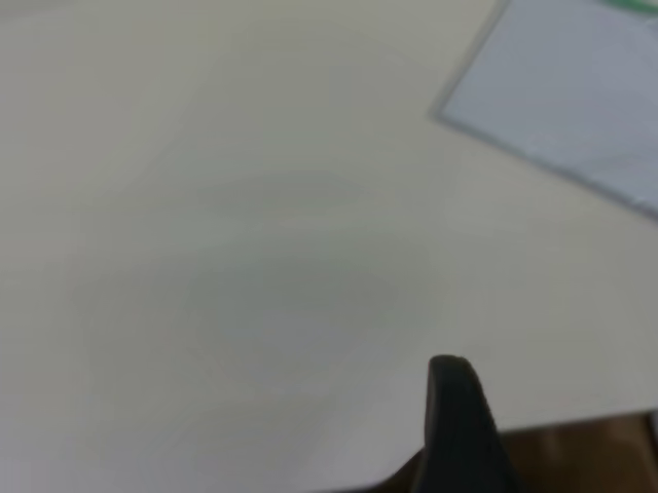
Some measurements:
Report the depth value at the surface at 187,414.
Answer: 46.9 cm
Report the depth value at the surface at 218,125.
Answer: 57.8 cm
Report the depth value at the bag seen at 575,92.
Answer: 59.4 cm
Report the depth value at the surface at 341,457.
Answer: 45.9 cm
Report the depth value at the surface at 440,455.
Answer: 8.9 cm
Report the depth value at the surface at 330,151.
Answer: 56.9 cm
